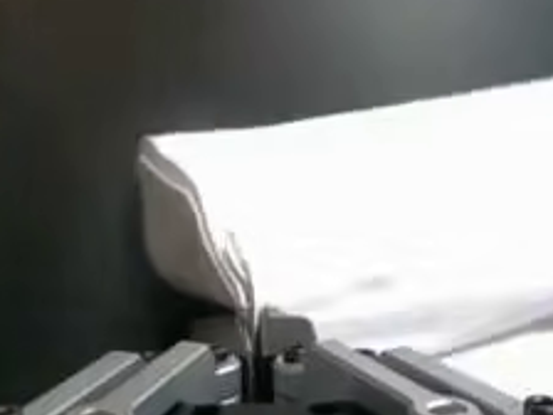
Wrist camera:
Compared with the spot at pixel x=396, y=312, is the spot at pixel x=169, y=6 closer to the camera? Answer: nope
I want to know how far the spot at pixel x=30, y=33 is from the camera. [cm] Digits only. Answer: 44.8
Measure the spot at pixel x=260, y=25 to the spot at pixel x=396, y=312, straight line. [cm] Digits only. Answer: 20.7
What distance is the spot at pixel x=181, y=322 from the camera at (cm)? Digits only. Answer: 26.4
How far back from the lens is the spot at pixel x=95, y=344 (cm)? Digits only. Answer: 24.3
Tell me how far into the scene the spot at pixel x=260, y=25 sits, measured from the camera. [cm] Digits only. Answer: 41.9
